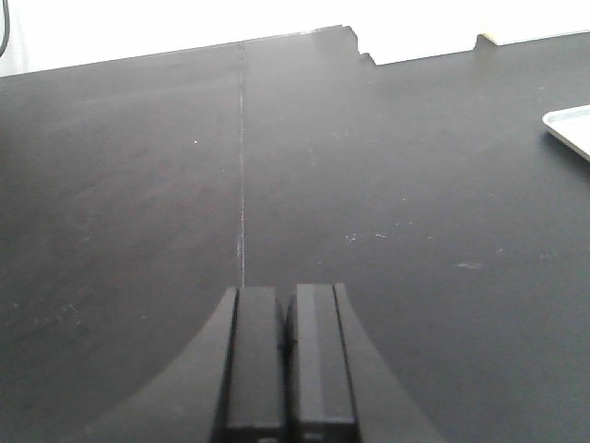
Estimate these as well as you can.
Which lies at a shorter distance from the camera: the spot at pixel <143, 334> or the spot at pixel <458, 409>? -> the spot at pixel <458, 409>
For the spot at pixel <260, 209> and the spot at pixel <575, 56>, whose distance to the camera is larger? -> the spot at pixel <575, 56>
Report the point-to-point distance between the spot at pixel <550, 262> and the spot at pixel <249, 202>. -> 22cm
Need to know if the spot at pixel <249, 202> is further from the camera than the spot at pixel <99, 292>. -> yes
